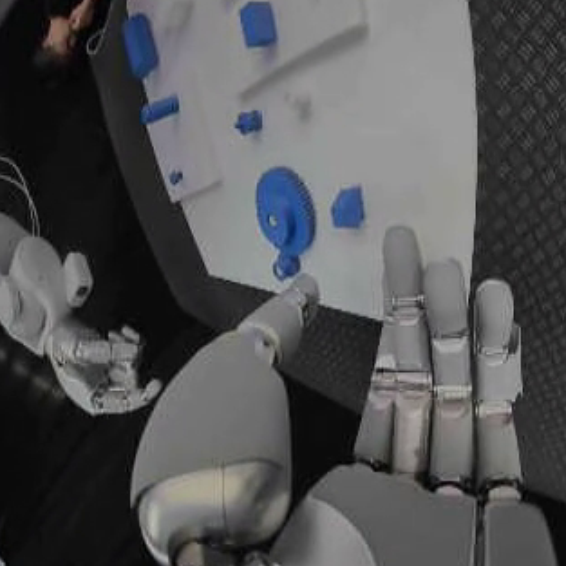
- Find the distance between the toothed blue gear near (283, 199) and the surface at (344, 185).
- About 4.8cm.
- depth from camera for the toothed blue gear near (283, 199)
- Its depth is about 18.4cm.
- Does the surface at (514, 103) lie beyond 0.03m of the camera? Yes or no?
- Yes.
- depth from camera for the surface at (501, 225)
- Roughly 9.5cm.
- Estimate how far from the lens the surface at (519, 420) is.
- 11.8cm from the camera.
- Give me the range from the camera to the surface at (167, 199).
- It's about 40.4cm away.
